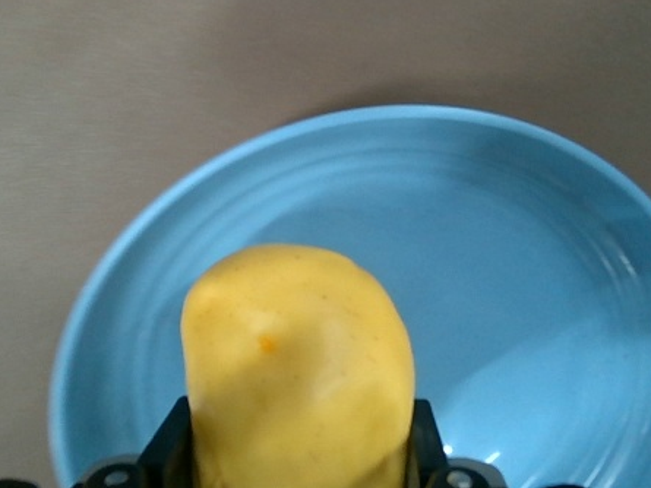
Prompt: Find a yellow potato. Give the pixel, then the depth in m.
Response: <299, 380>, 0.134 m

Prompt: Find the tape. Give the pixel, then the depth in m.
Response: not found

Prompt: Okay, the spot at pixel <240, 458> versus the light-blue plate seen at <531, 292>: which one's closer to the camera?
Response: the spot at pixel <240, 458>

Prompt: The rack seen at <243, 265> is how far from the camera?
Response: not visible

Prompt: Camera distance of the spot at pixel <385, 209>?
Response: ~0.172 m

